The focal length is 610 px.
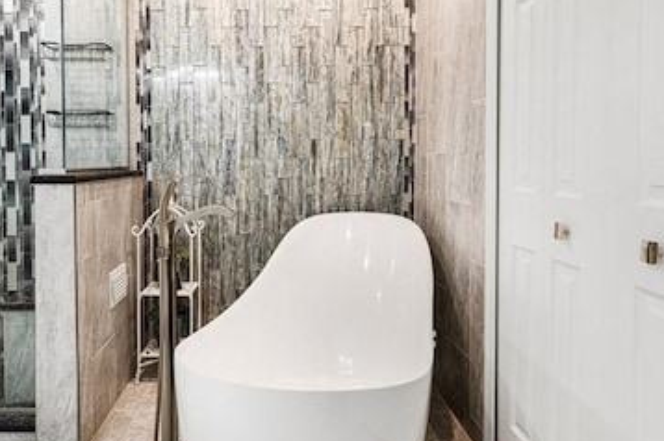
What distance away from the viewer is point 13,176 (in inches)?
95.1

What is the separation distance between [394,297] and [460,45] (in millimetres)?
1089

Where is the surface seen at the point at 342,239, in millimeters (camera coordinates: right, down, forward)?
(41, 89, 2947)

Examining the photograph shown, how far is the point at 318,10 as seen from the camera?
329 cm

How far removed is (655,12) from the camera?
1311mm

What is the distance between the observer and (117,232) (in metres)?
2.83

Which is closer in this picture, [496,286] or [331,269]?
[496,286]

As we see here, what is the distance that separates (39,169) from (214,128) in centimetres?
108

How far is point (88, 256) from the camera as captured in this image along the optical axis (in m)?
2.38

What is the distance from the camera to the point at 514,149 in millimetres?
2093

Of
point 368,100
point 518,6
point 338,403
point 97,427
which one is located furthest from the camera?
point 368,100

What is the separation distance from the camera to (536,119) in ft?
6.26

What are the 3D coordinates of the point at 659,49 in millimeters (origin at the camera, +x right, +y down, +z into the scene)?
(672, -358, 1305)

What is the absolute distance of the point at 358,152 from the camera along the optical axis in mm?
3388

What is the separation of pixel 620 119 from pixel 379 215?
1.70 metres

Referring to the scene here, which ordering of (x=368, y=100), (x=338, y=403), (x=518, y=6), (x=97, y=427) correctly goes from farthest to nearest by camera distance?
(x=368, y=100) > (x=97, y=427) > (x=518, y=6) > (x=338, y=403)

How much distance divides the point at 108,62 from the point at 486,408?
2.29m

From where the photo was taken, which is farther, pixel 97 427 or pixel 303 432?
pixel 97 427

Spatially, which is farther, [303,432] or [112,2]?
[112,2]

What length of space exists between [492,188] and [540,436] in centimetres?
83

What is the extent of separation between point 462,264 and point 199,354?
4.03 feet

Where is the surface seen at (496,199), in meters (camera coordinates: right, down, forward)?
(0.58, -0.08, 2.26)

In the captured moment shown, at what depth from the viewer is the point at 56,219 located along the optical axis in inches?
87.6
